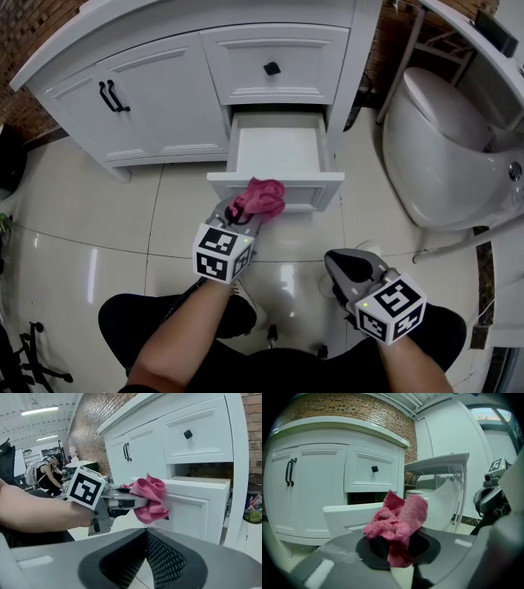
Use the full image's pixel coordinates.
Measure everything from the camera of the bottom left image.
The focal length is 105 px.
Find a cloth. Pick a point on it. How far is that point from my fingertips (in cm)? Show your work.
Where the fingertips would meet: at (139, 527), depth: about 10.7 cm
Cloth: at (148, 498), depth: about 25.3 cm
Ahead = object depth - fingertip depth = 25.3 - 10.7 = 14.6 cm
Right of the fingertips: about 1.2 cm
Down from the fingertips: about -0.3 cm
Straight-line distance = sqrt(ahead^2 + right^2 + down^2) = sqrt(14.6^2 + 1.2^2 + (-0.3)^2) = 14.7 cm
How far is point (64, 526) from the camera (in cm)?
19.4
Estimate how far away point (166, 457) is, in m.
0.496
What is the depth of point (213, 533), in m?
0.211
